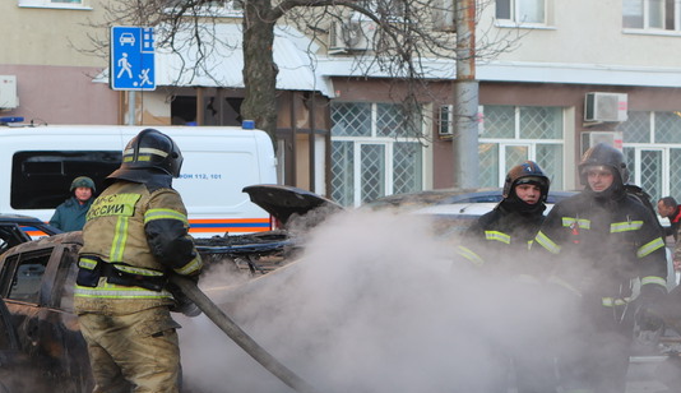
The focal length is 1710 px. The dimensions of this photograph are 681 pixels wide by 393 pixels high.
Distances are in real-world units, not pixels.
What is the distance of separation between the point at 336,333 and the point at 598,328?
154 cm

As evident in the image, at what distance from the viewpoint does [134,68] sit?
16698mm

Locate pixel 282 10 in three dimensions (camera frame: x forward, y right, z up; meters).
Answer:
(20.89, -0.71, 2.24)

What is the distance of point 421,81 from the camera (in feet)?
78.5

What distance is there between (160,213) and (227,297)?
1.24m

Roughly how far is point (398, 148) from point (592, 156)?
20.8 metres

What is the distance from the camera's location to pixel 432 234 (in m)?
9.48

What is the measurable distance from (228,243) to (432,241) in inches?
45.3

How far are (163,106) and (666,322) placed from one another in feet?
58.7

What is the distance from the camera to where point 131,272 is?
25.8 ft

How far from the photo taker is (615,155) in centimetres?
959

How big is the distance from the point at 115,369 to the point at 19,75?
63.4 ft

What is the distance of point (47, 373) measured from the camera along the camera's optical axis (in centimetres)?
927

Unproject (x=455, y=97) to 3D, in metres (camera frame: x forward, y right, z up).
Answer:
(23.25, 1.55, 1.32)

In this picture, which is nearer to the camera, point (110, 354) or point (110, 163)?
point (110, 354)

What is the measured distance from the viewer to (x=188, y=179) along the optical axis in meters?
19.5

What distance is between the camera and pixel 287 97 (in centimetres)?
2890

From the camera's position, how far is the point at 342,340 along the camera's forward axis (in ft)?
29.5

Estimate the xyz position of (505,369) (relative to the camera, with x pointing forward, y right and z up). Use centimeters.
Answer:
(955, 92, -96)
